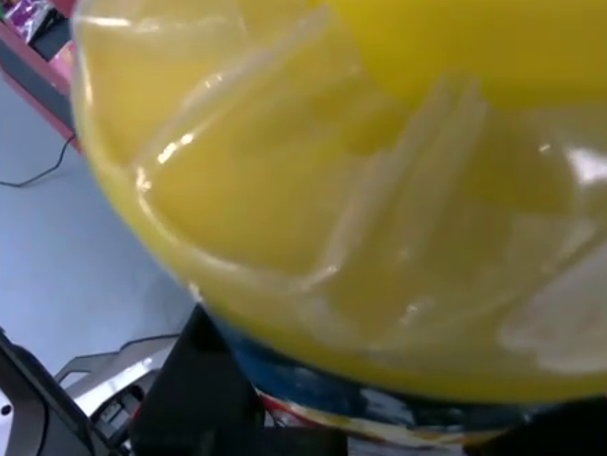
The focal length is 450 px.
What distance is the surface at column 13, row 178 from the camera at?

1.395 m

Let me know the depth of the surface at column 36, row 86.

1.408 m

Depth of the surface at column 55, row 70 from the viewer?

0.876 m

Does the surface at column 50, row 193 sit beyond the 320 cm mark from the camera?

no

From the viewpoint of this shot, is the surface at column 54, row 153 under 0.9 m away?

no

